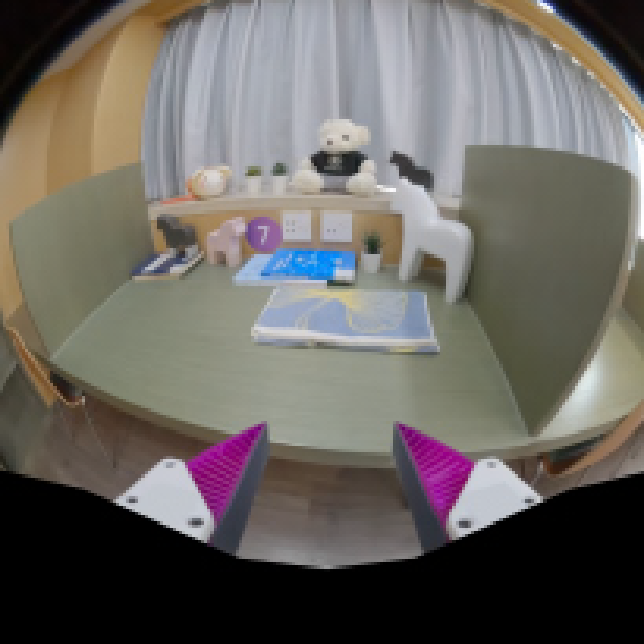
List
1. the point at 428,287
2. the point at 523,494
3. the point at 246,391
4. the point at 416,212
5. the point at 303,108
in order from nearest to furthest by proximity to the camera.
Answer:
the point at 523,494 → the point at 246,391 → the point at 416,212 → the point at 428,287 → the point at 303,108

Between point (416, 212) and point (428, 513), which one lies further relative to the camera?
point (416, 212)

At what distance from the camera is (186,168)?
0.95 metres

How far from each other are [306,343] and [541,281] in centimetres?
41.5

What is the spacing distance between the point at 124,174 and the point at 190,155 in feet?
1.33

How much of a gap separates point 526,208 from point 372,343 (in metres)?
0.37

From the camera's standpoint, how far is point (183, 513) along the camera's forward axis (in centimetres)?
6.3

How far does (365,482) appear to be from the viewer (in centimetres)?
95.8

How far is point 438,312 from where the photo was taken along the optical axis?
586 mm

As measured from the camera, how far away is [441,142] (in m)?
0.91

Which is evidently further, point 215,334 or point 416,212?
point 416,212

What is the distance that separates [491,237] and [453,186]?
0.71 metres

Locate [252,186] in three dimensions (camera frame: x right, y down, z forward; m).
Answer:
(-0.238, -0.461, 0.840)

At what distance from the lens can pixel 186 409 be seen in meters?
0.37

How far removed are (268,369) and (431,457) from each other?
0.37 m

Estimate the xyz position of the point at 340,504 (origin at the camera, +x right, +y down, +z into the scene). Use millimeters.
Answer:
(69, 698, 882)

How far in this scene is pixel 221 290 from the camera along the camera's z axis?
67.7cm

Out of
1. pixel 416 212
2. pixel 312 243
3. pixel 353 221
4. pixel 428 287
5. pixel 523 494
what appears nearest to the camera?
pixel 523 494

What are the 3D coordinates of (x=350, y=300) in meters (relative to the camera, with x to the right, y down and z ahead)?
(0.062, -0.048, 0.597)

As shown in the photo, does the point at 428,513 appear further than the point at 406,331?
No

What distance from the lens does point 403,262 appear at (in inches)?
27.25

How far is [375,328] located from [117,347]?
1.836 feet

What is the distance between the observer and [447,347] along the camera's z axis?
486 mm
